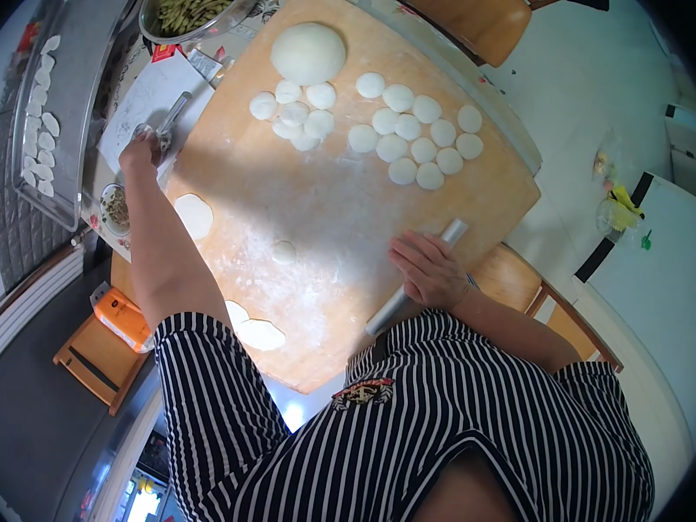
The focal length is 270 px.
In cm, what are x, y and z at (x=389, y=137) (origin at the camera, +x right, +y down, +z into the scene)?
(6.1, -17.6, 35.0)

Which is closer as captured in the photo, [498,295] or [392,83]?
[392,83]

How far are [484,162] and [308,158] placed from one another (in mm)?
273

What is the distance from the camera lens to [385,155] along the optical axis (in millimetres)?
364

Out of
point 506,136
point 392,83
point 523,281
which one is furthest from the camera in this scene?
point 523,281

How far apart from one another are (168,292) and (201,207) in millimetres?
241

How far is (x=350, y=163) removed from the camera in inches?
14.60

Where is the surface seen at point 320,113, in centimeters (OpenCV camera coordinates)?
(-3.5, -20.8, 33.3)

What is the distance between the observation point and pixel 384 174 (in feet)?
1.237

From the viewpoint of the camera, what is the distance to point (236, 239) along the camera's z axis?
0.435 metres

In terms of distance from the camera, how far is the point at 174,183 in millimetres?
382

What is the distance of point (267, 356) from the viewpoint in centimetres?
56.4

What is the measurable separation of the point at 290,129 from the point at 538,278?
3.468 ft

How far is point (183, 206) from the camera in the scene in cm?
40.0

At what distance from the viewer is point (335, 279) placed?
46.4cm

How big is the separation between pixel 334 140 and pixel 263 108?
0.375 ft

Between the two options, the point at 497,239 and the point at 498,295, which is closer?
the point at 497,239

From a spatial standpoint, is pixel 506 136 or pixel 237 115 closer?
pixel 237 115

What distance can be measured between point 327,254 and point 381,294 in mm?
124

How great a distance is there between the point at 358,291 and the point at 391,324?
0.295ft

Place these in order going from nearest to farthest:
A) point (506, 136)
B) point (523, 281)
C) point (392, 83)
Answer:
point (392, 83) → point (506, 136) → point (523, 281)

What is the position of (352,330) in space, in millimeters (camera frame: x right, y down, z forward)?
(9, 137, 517)

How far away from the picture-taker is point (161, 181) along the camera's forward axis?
16.51 inches
